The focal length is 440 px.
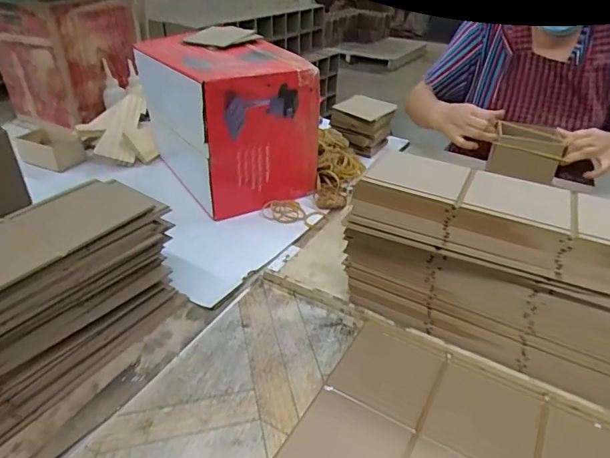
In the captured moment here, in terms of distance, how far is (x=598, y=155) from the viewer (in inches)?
31.53

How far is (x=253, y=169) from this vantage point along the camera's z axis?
0.791m

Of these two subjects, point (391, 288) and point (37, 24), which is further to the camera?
point (37, 24)

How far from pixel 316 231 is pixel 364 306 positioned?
0.220 metres

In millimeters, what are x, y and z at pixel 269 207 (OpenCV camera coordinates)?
(-65, -39, 828)

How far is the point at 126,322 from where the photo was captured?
0.553 m

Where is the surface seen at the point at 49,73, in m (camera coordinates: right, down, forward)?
(-0.622, -0.378, 1.083)

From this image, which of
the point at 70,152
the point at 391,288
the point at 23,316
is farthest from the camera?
the point at 70,152

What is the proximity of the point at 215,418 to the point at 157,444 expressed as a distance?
6.0 centimetres

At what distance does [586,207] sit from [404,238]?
19.1 centimetres

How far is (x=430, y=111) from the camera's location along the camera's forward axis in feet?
3.024

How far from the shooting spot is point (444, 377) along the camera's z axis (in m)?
0.505

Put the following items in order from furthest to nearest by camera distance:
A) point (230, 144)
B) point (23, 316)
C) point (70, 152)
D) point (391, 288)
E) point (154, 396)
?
point (70, 152)
point (230, 144)
point (391, 288)
point (154, 396)
point (23, 316)

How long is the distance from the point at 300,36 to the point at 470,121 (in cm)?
180.5

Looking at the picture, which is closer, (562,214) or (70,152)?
(562,214)

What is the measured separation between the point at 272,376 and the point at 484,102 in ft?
2.790

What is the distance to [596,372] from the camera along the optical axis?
1.553 ft

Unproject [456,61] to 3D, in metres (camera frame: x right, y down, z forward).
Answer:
(0.362, -0.402, 1.067)

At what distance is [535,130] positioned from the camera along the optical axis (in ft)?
2.887

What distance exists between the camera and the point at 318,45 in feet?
8.245

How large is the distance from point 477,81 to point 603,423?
2.650 feet

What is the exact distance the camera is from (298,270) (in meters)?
0.680

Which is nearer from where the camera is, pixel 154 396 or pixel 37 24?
pixel 154 396
